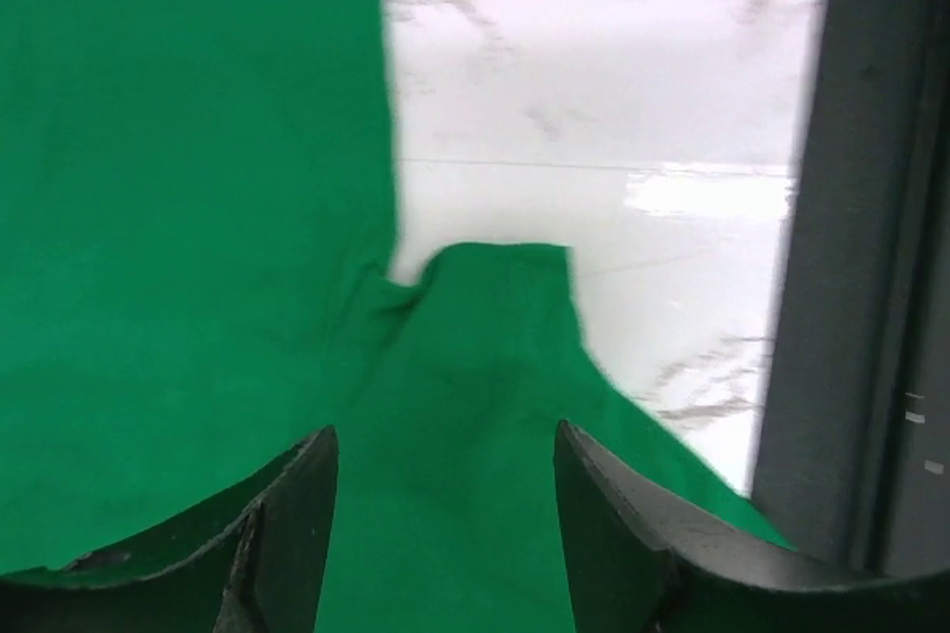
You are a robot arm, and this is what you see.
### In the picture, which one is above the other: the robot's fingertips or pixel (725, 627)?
the robot's fingertips

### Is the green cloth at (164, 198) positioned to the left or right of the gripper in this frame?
left

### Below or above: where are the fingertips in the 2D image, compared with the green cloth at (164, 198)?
below

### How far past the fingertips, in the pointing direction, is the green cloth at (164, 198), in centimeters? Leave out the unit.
12.8

